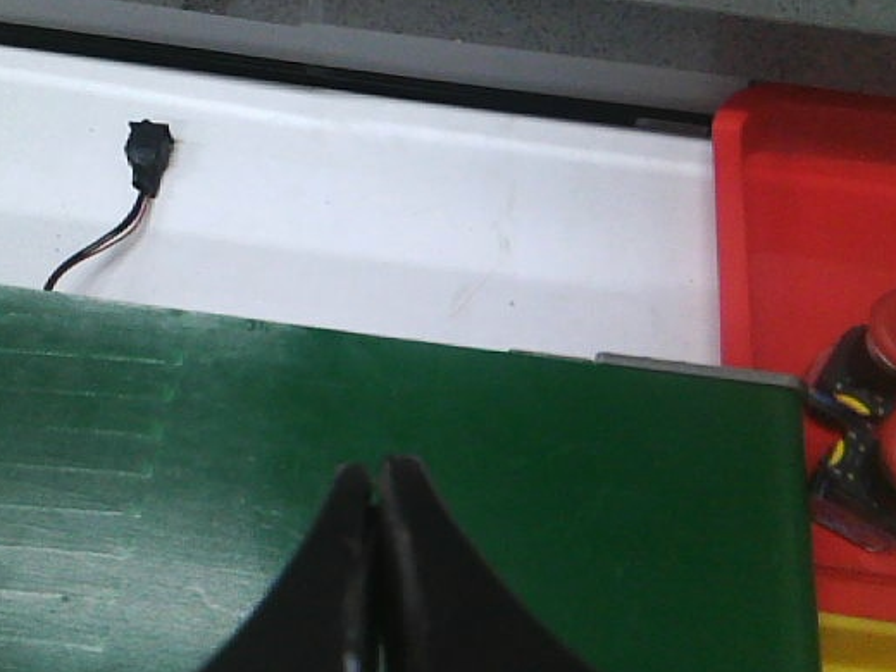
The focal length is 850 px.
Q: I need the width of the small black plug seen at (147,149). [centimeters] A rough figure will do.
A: about 2 cm
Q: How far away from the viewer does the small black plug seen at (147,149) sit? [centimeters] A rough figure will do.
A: about 44 cm
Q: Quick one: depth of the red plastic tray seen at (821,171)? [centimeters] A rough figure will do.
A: about 44 cm
